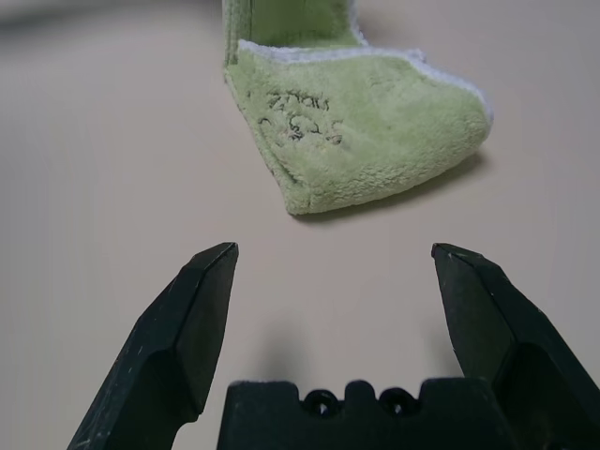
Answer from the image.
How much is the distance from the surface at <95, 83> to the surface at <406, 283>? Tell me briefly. That's roughly 27 centimetres.
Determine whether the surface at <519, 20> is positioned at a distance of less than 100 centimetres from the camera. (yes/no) yes
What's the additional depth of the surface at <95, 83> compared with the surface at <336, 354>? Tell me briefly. The surface at <95, 83> is farther by 12 centimetres.
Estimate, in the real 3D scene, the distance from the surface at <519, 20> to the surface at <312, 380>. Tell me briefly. Just about 44 centimetres.
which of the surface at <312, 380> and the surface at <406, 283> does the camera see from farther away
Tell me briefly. That would be the surface at <406, 283>.
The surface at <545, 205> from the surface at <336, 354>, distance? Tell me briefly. ~17 centimetres
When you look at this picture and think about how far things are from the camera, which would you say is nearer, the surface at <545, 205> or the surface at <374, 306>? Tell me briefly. The surface at <374, 306>, by the look of it.
